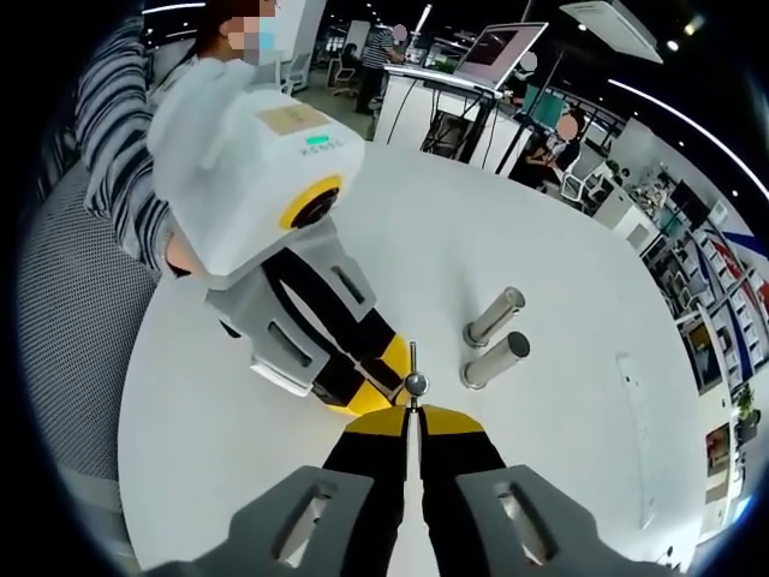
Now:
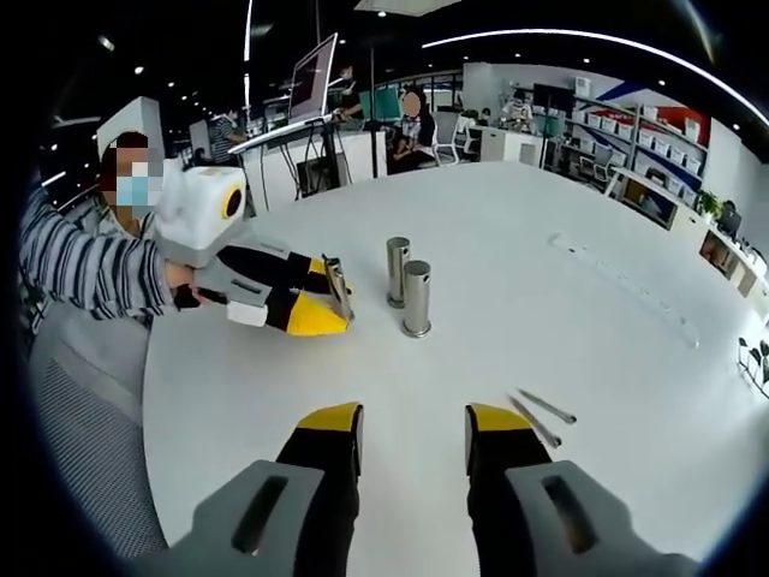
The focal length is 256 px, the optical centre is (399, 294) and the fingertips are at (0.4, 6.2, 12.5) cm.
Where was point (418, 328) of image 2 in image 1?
[474, 382]
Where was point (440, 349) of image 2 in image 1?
[480, 411]
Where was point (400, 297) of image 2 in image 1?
[478, 338]
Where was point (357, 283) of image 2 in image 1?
[441, 290]
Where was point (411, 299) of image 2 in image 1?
[492, 364]
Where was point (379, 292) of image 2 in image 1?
[459, 315]
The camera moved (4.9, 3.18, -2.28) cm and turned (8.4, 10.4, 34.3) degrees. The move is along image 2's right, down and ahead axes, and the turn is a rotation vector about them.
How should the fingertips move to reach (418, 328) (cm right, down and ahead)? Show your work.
In image 1: (474, 382)
Lens distortion: too large to triangulate
Estimated depth: about 21.1 cm
Right of the camera = (x - centre x) * depth / focal length = (418 - 399) * 21.1 / 256 = 1.6 cm
Down from the camera = (y - centre y) * depth / focal length = (328 - 294) * 21.1 / 256 = 2.8 cm
Offset = (right, down, depth) - fingertips = (1.6, 2.8, 21.1) - (0.4, 6.2, 12.5) = (1.2, -3.4, 8.6) cm
Between the fingers? no
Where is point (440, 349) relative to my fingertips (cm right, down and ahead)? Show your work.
In image 1: (480, 411)
Lens distortion: too large to triangulate
Estimated depth: about 20.5 cm
Right of the camera = (x - centre x) * depth / focal length = (440 - 399) * 20.5 / 256 = 3.3 cm
Down from the camera = (y - centre y) * depth / focal length = (349 - 294) * 20.5 / 256 = 4.4 cm
Offset = (right, down, depth) - fingertips = (3.3, 4.4, 20.5) - (0.4, 6.2, 12.5) = (2.9, -1.8, 8.0) cm
Between the fingers? no
